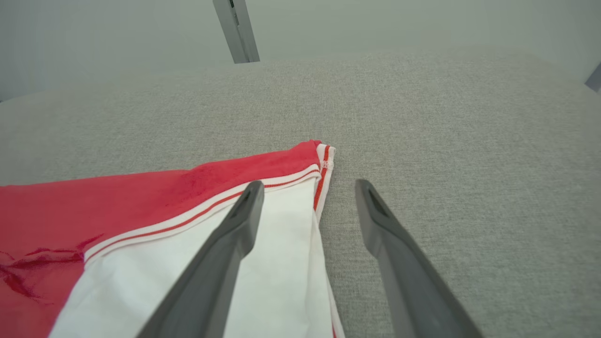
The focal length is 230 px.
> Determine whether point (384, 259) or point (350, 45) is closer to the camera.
Point (384, 259) is closest.
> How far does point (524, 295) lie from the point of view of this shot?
Close to 11.8 centimeters.
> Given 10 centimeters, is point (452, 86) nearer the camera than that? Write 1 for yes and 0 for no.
0
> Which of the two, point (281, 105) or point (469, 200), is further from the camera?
The farther one is point (281, 105).
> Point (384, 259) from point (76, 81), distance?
About 104.2 centimeters.
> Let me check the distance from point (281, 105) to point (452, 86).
Just about 18.3 centimeters.
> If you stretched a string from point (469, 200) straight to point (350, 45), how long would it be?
approx 55.1 centimeters
